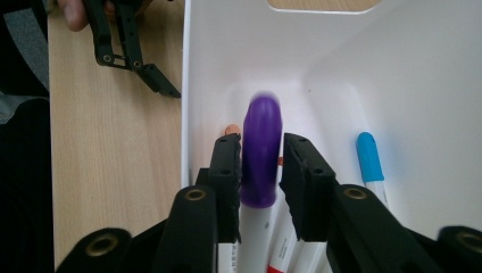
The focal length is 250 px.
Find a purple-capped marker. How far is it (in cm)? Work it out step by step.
Pixel: (263, 123)
Opposite edges: (242, 149), (279, 152)
Size in the image = √((279 − 242)² + (152 − 149)²) = 37 px
Real size ≈ 1.5 cm
Depth = focal length × real size ÷ size in the image = 250 × 1.5 ÷ 37 = 10.1 cm
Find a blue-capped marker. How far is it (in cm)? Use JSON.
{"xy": [372, 174], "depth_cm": 21.9}
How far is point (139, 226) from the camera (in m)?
0.204
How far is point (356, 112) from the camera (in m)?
0.247
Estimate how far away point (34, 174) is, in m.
0.259
